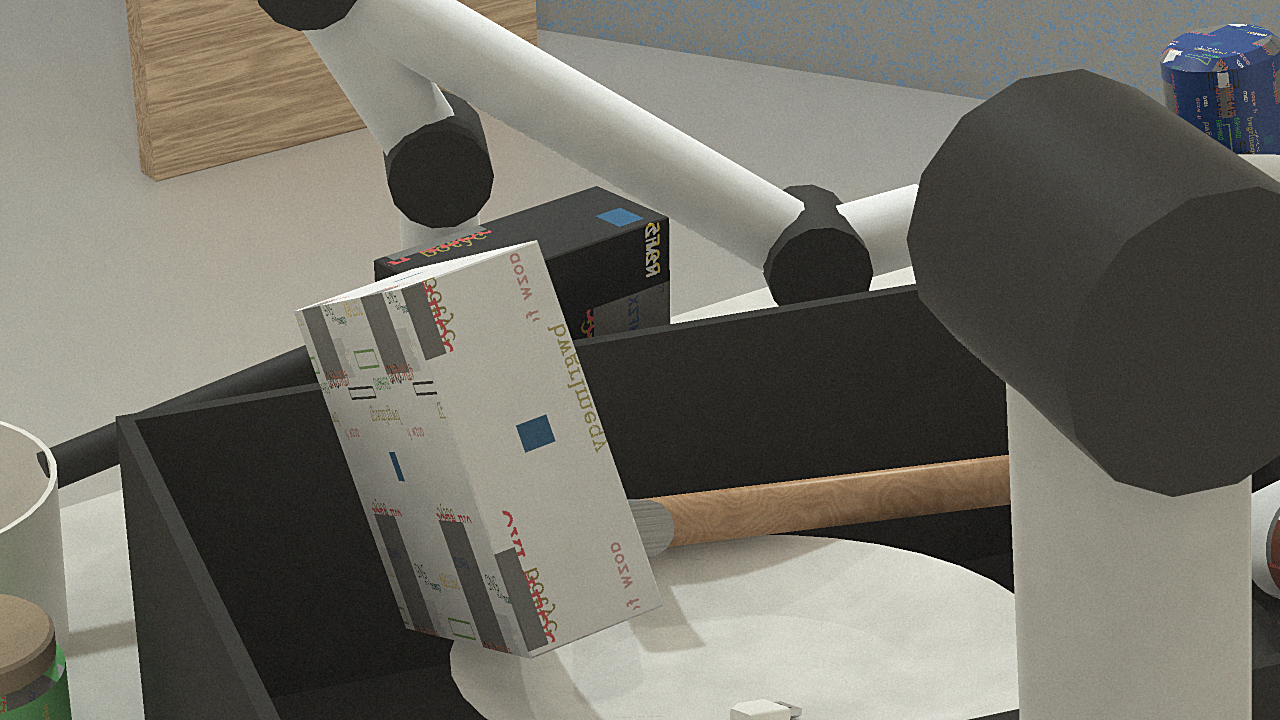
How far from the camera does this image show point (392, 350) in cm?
126.7

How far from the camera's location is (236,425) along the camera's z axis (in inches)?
58.54

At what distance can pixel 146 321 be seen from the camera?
3.813 metres

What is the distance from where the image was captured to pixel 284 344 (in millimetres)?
3747

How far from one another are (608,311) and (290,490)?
194 mm

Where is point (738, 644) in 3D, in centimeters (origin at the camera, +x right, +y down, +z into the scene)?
(4.6, 13.2, 142.8)

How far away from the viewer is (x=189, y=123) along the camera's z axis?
13.854 ft

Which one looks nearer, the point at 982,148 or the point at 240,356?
the point at 982,148

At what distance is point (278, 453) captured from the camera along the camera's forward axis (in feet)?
4.925

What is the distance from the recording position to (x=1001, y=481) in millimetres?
1519

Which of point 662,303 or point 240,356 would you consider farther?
point 240,356

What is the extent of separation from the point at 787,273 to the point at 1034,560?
831mm

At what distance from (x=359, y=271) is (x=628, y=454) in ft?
7.886

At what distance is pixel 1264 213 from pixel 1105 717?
0.171m

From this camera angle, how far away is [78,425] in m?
3.555

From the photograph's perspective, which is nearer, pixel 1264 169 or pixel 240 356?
pixel 1264 169

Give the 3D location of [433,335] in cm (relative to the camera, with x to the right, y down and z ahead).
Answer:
(-8.2, -1.0, 122.1)
